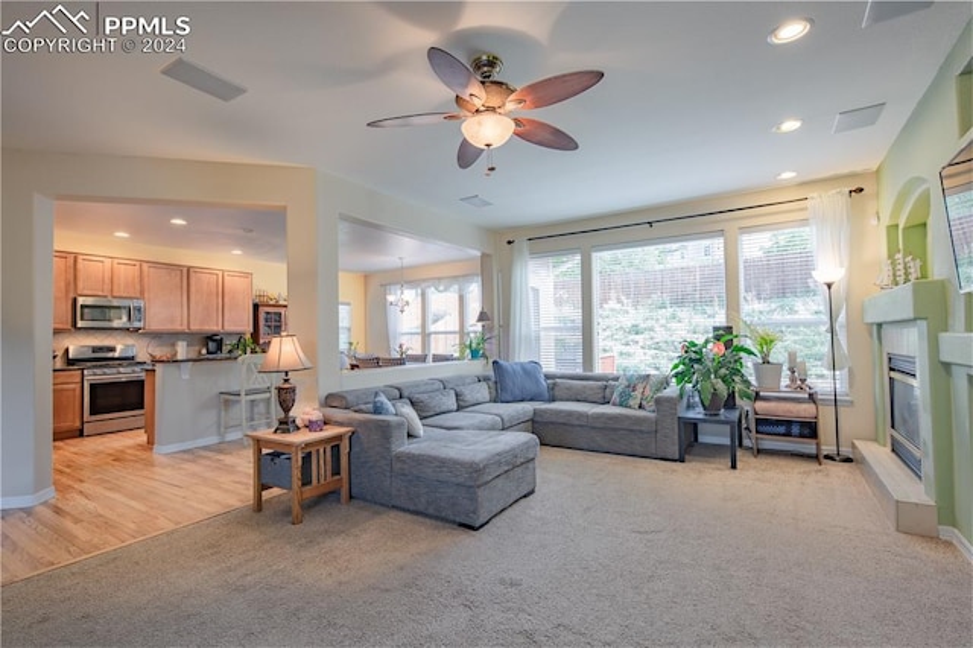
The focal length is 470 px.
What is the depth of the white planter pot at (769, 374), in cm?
467.2
